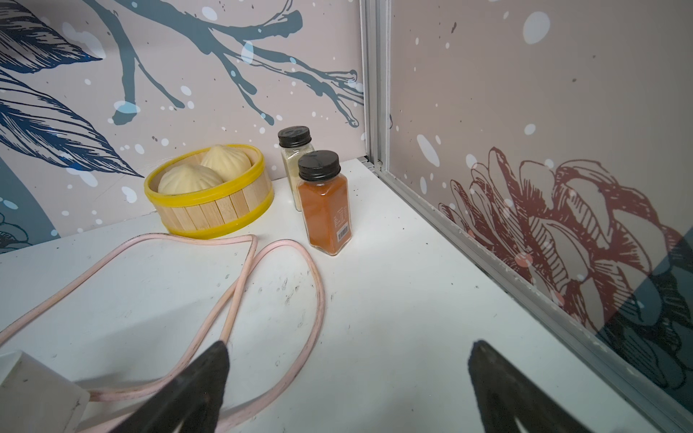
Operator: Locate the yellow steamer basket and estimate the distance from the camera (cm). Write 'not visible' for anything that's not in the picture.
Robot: (213, 214), 32 cm
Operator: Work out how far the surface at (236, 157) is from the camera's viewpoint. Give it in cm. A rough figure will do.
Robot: roughly 38 cm
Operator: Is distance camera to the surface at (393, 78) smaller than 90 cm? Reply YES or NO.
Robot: YES
